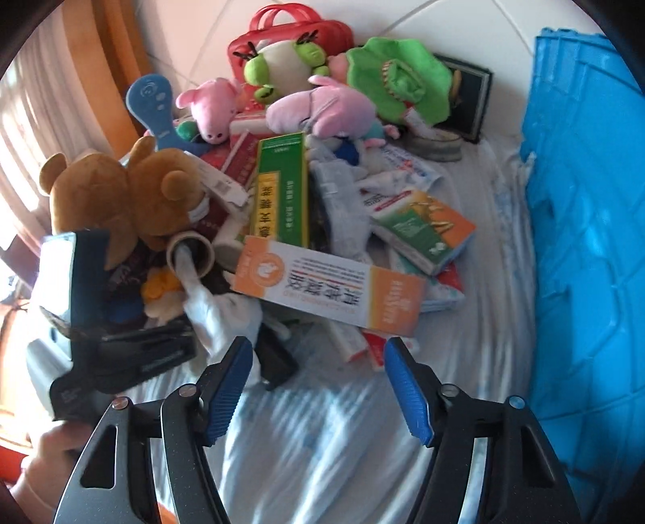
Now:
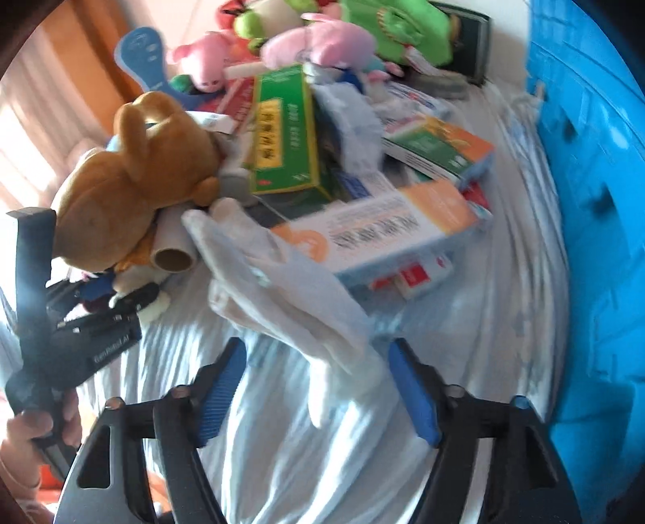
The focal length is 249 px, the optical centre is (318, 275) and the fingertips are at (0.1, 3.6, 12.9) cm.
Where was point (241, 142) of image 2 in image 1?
[241, 210]
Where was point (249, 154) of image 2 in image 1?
[246, 225]
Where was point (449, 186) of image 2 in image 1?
[415, 283]
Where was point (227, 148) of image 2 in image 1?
[224, 206]
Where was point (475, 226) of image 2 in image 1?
[445, 307]
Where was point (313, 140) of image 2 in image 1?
[307, 223]
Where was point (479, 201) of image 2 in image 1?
[452, 282]
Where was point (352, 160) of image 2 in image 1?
[340, 241]
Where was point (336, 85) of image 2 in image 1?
[332, 162]
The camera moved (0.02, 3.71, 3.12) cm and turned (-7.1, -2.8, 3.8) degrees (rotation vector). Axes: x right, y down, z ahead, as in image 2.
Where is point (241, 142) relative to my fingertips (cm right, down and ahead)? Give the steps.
In image 1: (241, 210)
Lens distortion: too large to triangulate
Depth by eye ≈ 21.4 cm
Right of the camera ≈ -7.6 cm
Down from the camera ≈ -13.2 cm
From the fingertips = (right, down, depth) − fingertips = (-7.6, -13.2, 21.4) − (0.1, 3.6, 12.9) = (-7.7, -16.8, 8.5) cm
Would the fingertips close on that exact spot? no
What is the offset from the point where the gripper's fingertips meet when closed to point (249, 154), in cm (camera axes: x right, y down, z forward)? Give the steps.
In image 1: (246, 225)
Lens distortion: too large to triangulate
Depth by eye ≈ 20.0 cm
Right of the camera ≈ -6.2 cm
Down from the camera ≈ -10.9 cm
From the fingertips = (right, down, depth) − fingertips = (-6.2, -10.9, 20.0) − (0.1, 3.6, 12.9) = (-6.3, -14.5, 7.1) cm
Would the fingertips close on that exact spot? no
